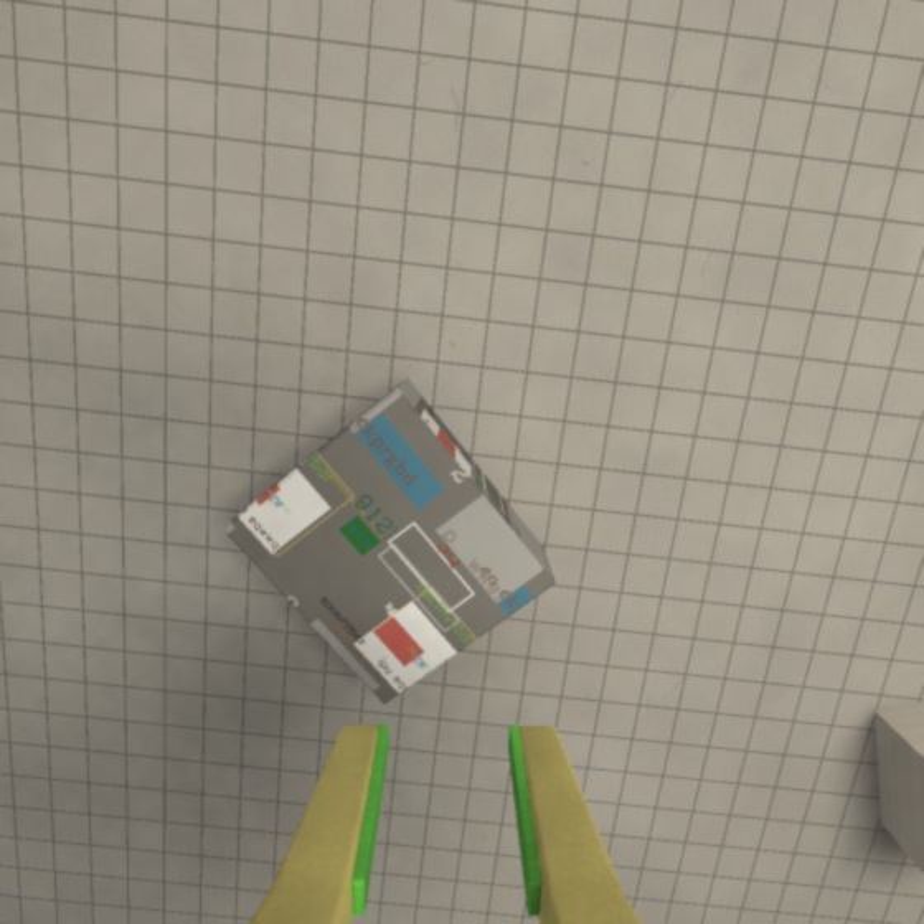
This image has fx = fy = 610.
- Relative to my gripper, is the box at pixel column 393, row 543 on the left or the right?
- Left
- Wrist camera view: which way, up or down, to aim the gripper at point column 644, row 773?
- Down
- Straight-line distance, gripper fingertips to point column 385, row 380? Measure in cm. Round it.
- 11 centimeters
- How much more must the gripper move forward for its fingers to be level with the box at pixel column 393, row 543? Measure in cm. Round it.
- 7 centimeters
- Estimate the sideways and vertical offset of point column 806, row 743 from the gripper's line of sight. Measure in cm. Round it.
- Right by 13 centimeters / down by 8 centimeters
